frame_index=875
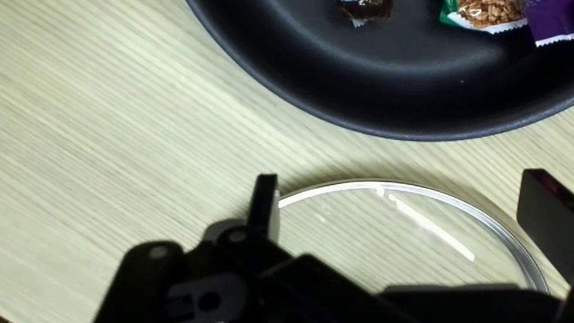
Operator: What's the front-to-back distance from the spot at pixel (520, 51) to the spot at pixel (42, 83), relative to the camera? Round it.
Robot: approximately 4 cm
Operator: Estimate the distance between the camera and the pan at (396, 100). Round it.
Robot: approximately 26 cm
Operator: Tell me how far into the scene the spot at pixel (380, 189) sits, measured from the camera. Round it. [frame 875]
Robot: approximately 30 cm
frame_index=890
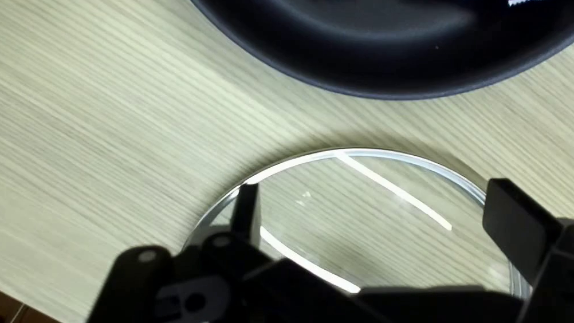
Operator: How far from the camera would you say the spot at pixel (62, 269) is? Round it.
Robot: approximately 33 cm
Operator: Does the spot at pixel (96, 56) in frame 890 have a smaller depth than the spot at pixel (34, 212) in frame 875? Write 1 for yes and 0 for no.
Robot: 1
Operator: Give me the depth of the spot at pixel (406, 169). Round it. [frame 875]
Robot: approximately 30 cm
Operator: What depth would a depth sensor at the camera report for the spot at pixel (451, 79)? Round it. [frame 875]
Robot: approximately 26 cm
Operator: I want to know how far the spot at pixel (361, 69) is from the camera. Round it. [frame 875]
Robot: approximately 27 cm
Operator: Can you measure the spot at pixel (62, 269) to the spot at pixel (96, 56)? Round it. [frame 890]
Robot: approximately 17 cm
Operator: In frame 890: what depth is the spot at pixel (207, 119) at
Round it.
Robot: approximately 29 cm
